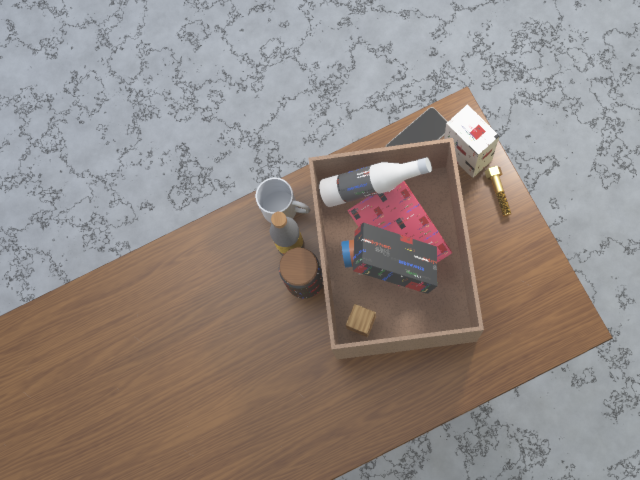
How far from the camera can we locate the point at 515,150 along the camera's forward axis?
9.332 ft

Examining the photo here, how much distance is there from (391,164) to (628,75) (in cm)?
124.7

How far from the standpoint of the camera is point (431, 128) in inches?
85.31

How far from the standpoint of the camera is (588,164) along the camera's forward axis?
281.7 cm

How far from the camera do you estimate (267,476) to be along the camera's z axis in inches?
79.63

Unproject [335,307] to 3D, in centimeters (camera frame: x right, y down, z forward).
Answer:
(3.3, 14.6, 209.3)

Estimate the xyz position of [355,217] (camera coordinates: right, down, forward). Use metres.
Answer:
(0.074, -0.047, 2.024)

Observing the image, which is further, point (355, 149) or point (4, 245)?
point (4, 245)

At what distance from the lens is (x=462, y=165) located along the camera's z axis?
213.3 cm

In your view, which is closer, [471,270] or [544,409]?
[471,270]

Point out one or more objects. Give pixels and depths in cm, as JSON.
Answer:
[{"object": "box", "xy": [471, 140], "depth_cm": 199.3}, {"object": "bottle", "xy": [285, 233], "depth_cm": 196.4}]

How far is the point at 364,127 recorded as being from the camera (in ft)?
9.508

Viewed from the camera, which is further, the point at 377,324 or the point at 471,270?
the point at 377,324

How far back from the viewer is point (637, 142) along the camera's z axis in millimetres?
2821

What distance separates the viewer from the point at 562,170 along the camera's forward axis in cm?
281.9

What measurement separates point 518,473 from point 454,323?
76.7 centimetres

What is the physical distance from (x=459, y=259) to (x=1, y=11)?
5.965 feet

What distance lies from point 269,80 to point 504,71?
710 millimetres
